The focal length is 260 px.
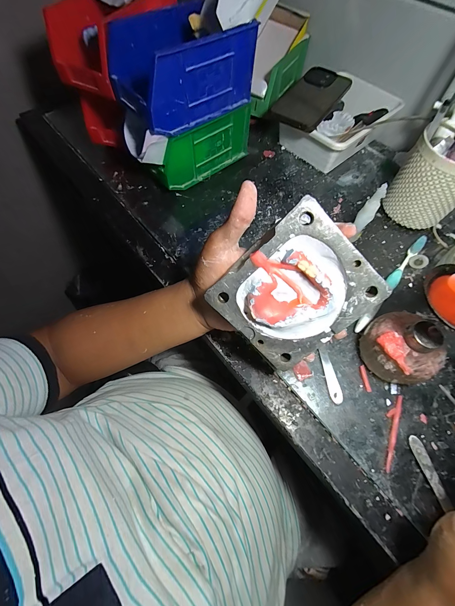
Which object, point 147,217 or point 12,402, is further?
point 147,217

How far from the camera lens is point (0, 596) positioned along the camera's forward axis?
14.1cm

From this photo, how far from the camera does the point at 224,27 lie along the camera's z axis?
0.285m

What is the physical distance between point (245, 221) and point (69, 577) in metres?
0.292

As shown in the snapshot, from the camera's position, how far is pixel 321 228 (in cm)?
21.7

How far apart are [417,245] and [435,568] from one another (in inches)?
13.73

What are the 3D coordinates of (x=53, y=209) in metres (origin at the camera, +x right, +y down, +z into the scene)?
(-0.482, -0.261, 0.718)

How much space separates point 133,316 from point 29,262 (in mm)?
691

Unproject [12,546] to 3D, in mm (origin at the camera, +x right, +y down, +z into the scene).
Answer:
(-132, 150, 159)

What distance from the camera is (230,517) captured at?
0.819ft

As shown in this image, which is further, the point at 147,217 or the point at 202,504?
the point at 147,217

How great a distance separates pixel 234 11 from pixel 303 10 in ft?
0.920

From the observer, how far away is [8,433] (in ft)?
0.695

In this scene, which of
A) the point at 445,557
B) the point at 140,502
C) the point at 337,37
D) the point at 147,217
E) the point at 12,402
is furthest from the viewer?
the point at 337,37

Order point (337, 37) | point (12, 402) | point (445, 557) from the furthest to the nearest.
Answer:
1. point (337, 37)
2. point (12, 402)
3. point (445, 557)

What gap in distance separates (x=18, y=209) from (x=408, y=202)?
85.4 centimetres

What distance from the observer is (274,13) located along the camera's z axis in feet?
1.483

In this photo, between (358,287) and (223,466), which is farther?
(223,466)

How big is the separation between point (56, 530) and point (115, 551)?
0.153ft

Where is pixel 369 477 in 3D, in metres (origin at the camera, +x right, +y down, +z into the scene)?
(0.143, 0.176, 0.260)

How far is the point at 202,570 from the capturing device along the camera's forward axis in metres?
0.217

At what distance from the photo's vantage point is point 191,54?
0.940ft

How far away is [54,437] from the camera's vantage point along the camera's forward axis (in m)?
0.226
